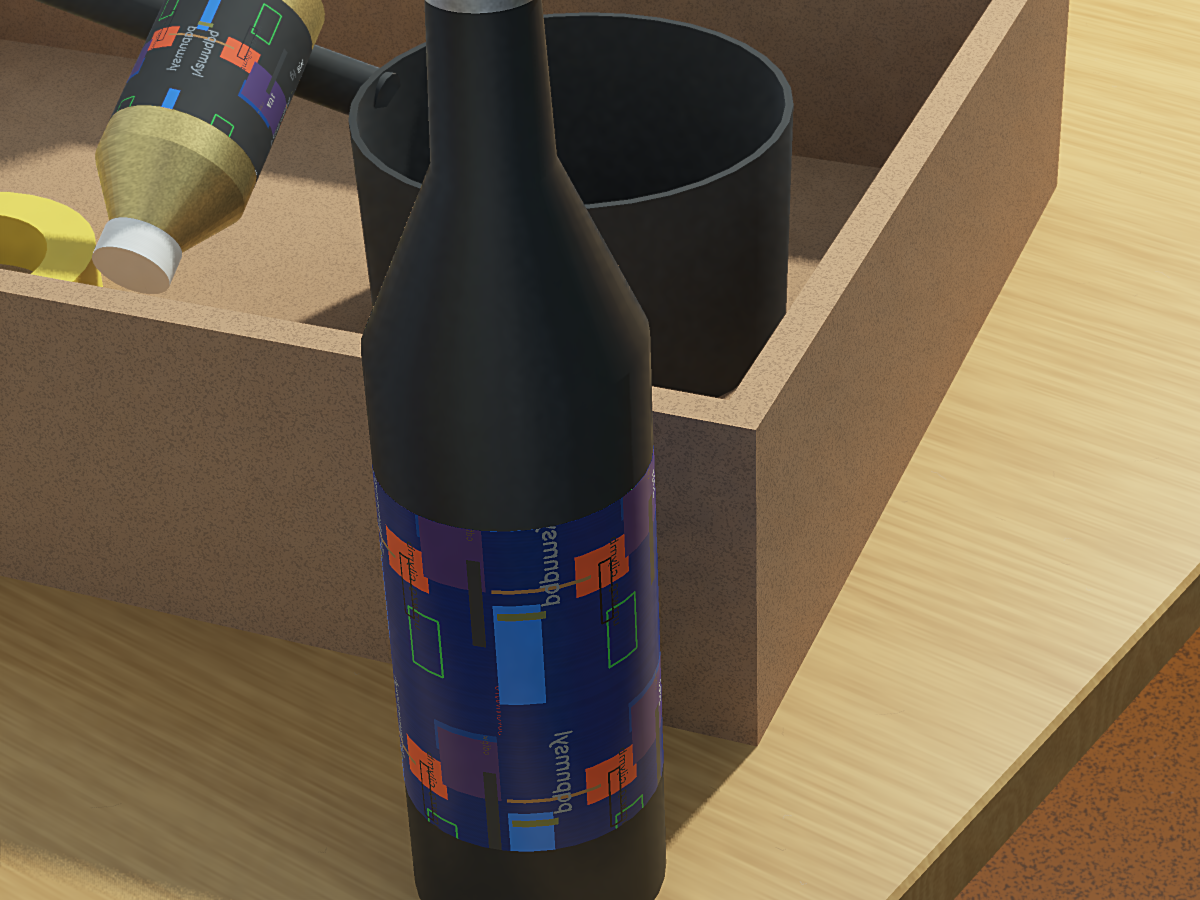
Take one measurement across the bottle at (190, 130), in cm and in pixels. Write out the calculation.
True size: about 5.8 cm
Endpoints: (119, 99), (264, 162)
Size in the image = sqrt((264 - 119)^2 + (162 - 99)^2) = 158 px
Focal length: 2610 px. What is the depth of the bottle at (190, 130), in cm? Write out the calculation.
Depth = focal length * true size / size in the image = 2610 * 5.8 / 158 = 95.8 cm
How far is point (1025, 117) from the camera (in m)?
1.048
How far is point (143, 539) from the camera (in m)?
0.886
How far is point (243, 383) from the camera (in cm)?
83.1
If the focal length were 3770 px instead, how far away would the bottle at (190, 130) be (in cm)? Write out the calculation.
Depth = focal length * true size / size in the image = 3770 * 5.8 / 158 = 138.4 cm
